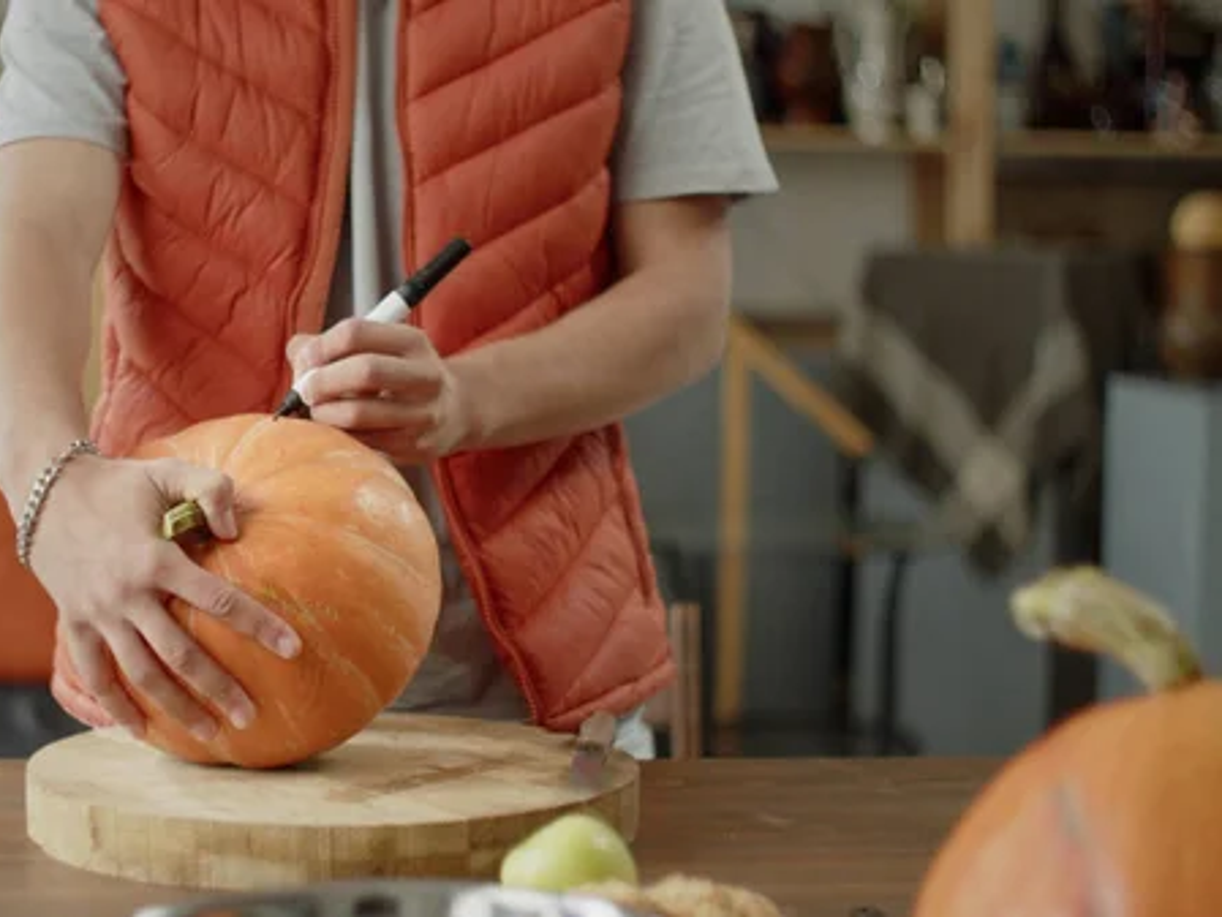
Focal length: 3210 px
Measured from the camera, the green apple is 158 cm away.
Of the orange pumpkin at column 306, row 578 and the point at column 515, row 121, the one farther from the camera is the point at column 515, row 121.
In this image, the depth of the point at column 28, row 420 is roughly 205 cm.
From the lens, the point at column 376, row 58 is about 227 cm away.
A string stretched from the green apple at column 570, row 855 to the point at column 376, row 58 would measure 85 cm.
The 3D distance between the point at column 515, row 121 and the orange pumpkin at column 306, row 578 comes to 48 cm.
